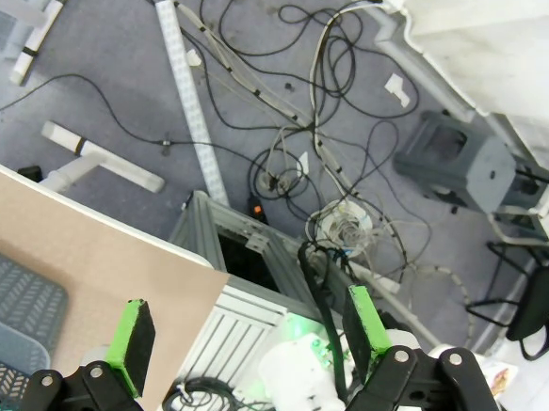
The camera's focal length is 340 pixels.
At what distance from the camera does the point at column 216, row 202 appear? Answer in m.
It's 1.235 m away.
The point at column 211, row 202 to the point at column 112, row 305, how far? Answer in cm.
Best guess: 80.4 cm.
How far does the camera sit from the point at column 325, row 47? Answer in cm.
Its depth is about 125.0 cm.
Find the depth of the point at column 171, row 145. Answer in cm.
Somewhere near 121.5 cm.
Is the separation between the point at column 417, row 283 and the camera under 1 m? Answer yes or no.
no
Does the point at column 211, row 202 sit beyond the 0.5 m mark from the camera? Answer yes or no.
yes
